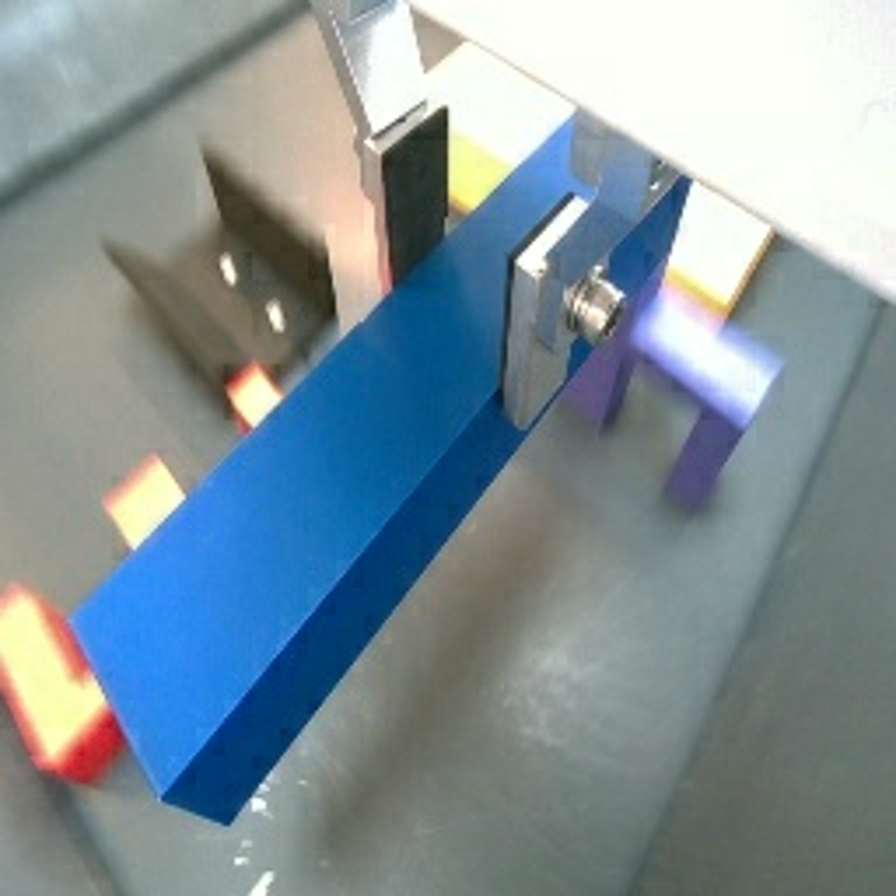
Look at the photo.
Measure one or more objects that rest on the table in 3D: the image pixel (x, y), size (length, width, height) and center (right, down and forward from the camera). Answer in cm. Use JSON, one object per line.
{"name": "purple bridge block", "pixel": [726, 372], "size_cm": [11.7, 8.4, 6.7], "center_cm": [14.2, -4.7, 31.3]}

